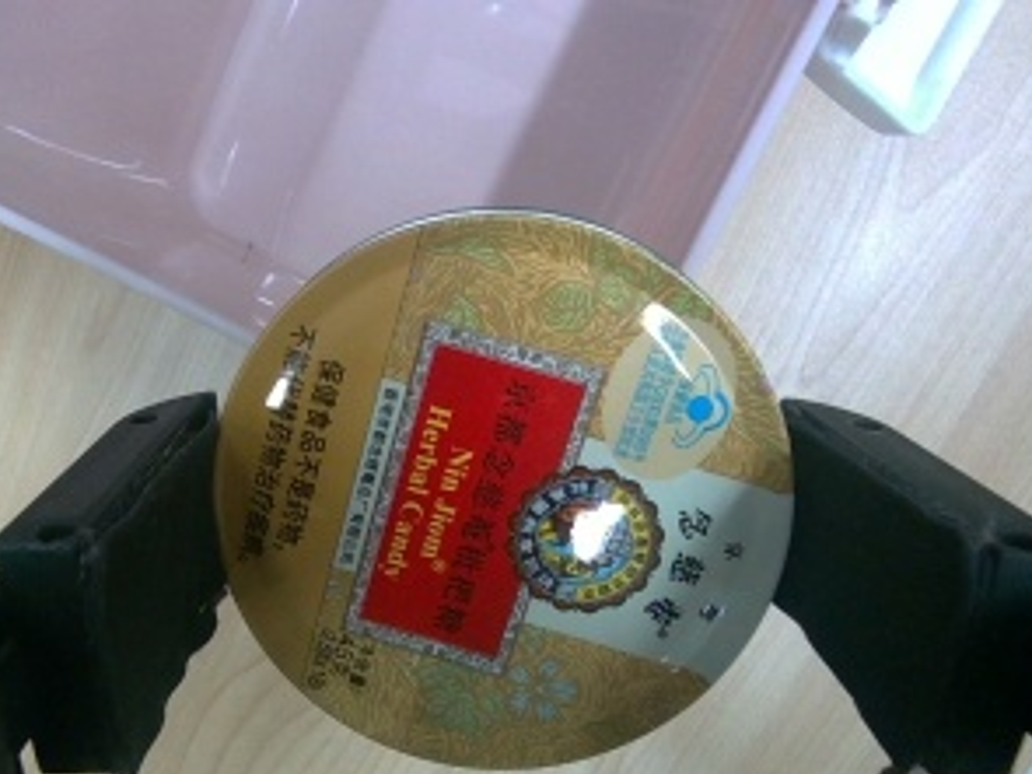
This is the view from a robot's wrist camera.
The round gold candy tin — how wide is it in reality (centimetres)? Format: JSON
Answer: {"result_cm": 6.7}
